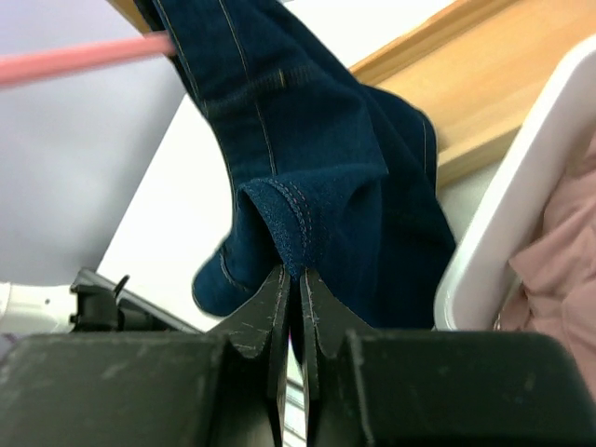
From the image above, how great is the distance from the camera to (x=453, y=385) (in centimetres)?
3.1

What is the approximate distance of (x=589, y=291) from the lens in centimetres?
27.9

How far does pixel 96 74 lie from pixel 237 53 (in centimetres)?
76.1

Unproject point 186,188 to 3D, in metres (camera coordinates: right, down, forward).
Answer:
(-0.220, -0.068, 0.738)

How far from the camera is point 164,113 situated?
0.906 m

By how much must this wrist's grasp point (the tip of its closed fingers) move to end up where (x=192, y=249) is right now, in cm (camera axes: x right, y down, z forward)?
(-18.4, 3.0, 51.0)

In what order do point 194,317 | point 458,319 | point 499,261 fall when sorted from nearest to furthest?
point 458,319
point 499,261
point 194,317

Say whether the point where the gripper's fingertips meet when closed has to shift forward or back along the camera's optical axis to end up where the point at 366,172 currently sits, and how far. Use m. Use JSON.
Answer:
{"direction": "forward", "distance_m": 0.026}

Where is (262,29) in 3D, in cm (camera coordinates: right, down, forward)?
(-1.5, -8.4, 15.8)

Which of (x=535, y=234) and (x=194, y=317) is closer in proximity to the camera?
(x=535, y=234)

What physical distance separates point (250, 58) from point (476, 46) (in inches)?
19.00

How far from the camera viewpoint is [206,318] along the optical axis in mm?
582

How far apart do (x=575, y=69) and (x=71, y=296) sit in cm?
62.0

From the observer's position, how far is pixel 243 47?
159mm

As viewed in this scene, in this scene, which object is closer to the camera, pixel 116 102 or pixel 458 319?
pixel 458 319

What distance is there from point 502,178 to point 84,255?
0.829 metres

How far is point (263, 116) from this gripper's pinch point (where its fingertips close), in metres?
0.072

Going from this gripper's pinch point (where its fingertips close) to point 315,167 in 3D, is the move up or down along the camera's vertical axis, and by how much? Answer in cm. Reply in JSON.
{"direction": "up", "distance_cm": 4.6}

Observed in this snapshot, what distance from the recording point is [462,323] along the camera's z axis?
0.866ft

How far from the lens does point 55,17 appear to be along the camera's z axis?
69.0 centimetres

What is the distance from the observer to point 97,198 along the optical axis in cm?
81.0

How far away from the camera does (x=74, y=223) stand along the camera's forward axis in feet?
2.554

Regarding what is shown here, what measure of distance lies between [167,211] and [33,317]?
318 mm

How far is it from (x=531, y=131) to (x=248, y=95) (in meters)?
0.221

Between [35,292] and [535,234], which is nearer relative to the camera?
[535,234]

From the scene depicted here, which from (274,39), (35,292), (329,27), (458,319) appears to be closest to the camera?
(274,39)

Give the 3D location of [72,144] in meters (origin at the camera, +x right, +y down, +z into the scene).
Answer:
(-0.462, -0.160, 0.750)
